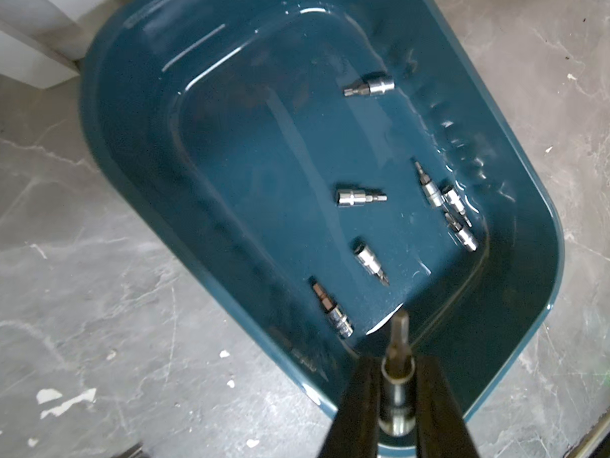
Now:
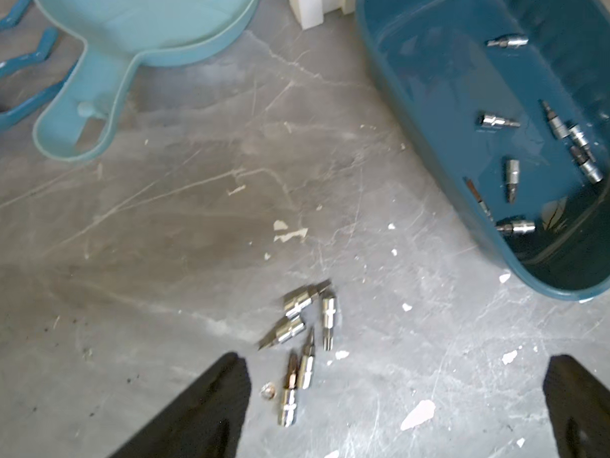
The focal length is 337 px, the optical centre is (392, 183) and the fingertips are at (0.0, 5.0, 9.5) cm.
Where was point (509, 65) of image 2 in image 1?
[373, 117]
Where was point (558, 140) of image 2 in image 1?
[432, 207]
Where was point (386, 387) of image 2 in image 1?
out of view
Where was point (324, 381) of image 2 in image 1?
out of view
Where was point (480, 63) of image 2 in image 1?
[334, 118]
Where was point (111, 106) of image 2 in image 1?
out of view
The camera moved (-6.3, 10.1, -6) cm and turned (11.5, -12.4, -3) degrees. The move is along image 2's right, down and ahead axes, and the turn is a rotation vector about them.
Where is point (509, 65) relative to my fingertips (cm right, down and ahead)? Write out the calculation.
Same point in image 1: (373, 117)
Lens distortion: small
Without the rotation = (373, 117) rotated by (-11.5, 12.4, 3) degrees = (448, 186)
Disparity in y = 186 - 65 = 121 px
Pixels from centre = 186 - 183 = 3 px
Depth = (focal length * move down - pixels from centre * move ahead) / disparity = (337 * 10.1 - 3 * (-6)) / 121 = (3403.7 - (-18)) / 121 = 3421.7 / 121 = 28.3 cm
Right of the camera ~ 9.8 cm
Down from the camera ~ -9.2 cm
Offset = (right, down, depth) - fingertips = (9.8, -9.2, 28.3) - (0.0, 5.0, 9.5) = (9.8, -14.2, 18.8) cm
Would closing now pinch that exact spot? no
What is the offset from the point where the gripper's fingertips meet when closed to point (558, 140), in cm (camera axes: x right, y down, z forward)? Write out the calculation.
Same point in image 1: (432, 207)
Lens distortion: small
Without the rotation = (432, 207) rotated by (-11.5, 12.4, 3) degrees = (509, 285)
Disparity in y = 285 - 140 = 145 px
Pixels from centre = 285 - 183 = 102 px
Depth = (focal length * move down - pixels from centre * move ahead) / disparity = (337 * 10.1 - 102 * (-6)) / 145 = (3403.7 - (-612)) / 145 = 4015.7 / 145 = 27.7 cm
Right of the camera ~ 13.7 cm
Down from the camera ~ -3.3 cm
Offset = (right, down, depth) - fingertips = (13.7, -3.3, 27.7) - (0.0, 5.0, 9.5) = (13.7, -8.3, 18.2) cm
Would closing now pinch that exact spot? no
